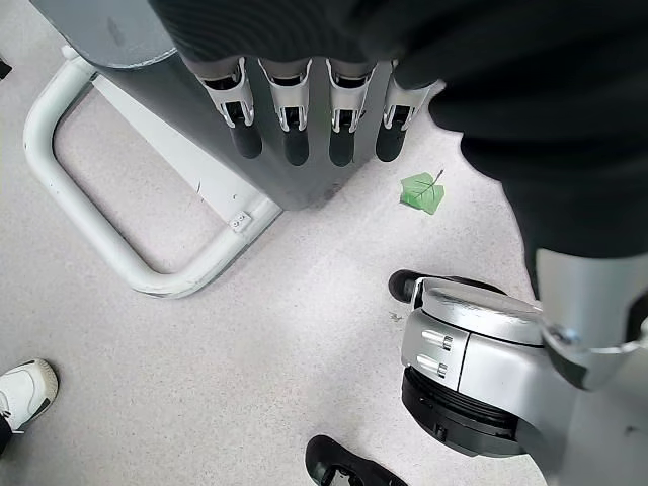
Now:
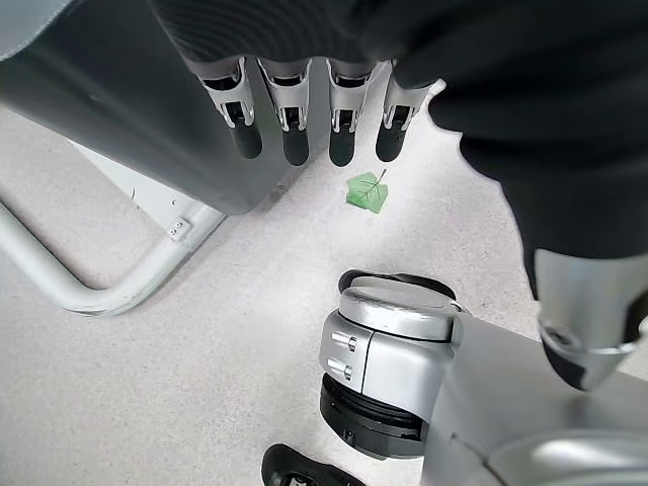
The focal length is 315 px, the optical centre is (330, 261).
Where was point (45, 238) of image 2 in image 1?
[118, 225]
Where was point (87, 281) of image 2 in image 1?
[154, 266]
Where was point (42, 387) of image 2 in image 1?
[108, 360]
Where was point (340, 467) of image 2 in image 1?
[382, 464]
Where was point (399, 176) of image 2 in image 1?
[455, 178]
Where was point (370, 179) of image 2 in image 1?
[425, 180]
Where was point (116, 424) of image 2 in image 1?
[173, 400]
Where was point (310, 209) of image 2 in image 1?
[363, 207]
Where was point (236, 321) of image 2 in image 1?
[287, 312]
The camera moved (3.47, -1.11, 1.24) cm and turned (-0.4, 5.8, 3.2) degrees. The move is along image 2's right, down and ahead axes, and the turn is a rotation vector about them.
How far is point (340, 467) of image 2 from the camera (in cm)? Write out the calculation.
Same point in image 1: (382, 464)
Lens distortion: small
Without the rotation = (382, 464) rotated by (0.4, -5.8, -3.2) degrees = (360, 456)
Disparity in x = 360 − 340 = 20 px
Pixels from centre = 360 − 330 = 30 px
Depth = (focal length × move right − pixels from centre × move ahead) / disparity = (315 × 3.47 − 30 × 1.24) / 20 = (1093.05 − 37.2) / 20 = 1055.85 / 20 = 52.8 cm
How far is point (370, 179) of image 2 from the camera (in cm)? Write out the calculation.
Same point in image 1: (425, 180)
Lens distortion: small
Without the rotation = (425, 180) rotated by (0.4, -5.8, -3.2) degrees = (387, 175)
Disparity in x = 387 − 370 = 17 px
Pixels from centre = 387 − 330 = 57 px
Depth = (focal length × move right − pixels from centre × move ahead) / disparity = (315 × 3.47 − 57 × 1.24) / 17 = (1093.05 − 70.68) / 17 = 1022.37 / 17 = 60.1 cm
